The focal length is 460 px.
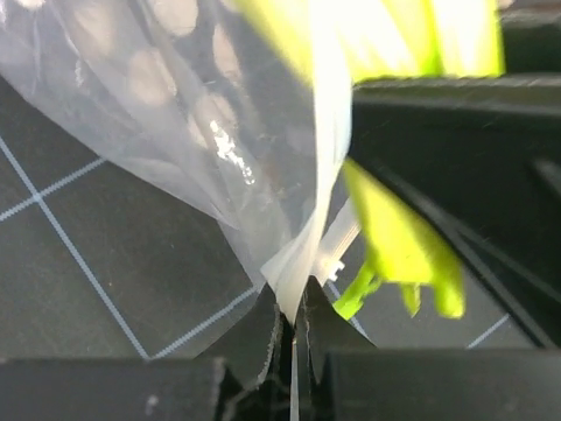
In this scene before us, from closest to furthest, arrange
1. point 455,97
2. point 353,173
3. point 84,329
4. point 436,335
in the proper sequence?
point 455,97, point 353,173, point 84,329, point 436,335

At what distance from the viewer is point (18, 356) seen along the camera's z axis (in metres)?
0.240

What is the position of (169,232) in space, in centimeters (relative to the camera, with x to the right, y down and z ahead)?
(-6.2, 1.3, 26.0)

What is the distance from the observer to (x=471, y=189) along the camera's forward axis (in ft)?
0.267

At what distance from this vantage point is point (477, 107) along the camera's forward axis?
0.233 feet

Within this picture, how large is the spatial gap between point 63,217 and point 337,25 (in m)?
0.217

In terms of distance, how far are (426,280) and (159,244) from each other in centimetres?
18.5

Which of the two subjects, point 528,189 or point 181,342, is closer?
point 528,189

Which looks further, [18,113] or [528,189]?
[18,113]

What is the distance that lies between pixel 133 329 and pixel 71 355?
0.033 m

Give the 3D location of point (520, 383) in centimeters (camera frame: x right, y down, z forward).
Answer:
(1.8, 1.3, 3.2)

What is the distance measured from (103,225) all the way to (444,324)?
0.211m

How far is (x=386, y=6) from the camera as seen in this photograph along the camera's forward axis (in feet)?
0.268

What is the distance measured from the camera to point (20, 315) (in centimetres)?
24.2

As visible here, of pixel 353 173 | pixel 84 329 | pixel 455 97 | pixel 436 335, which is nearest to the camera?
pixel 455 97

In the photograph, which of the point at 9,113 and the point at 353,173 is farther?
the point at 9,113

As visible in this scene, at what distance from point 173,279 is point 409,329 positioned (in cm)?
14.4

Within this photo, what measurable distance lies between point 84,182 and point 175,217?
0.052 metres

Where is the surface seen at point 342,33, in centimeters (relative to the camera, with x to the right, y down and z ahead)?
(1.1, -3.1, 8.1)

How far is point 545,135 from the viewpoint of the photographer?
68mm

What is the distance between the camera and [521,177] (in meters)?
0.075

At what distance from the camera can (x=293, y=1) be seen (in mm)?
79

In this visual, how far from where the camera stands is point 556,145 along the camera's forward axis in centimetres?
6.8
